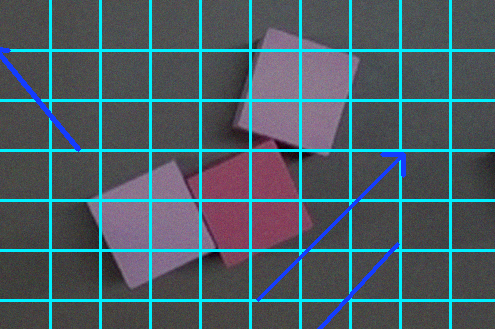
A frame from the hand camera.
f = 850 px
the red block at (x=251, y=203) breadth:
0.058 metres
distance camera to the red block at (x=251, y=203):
0.514 metres
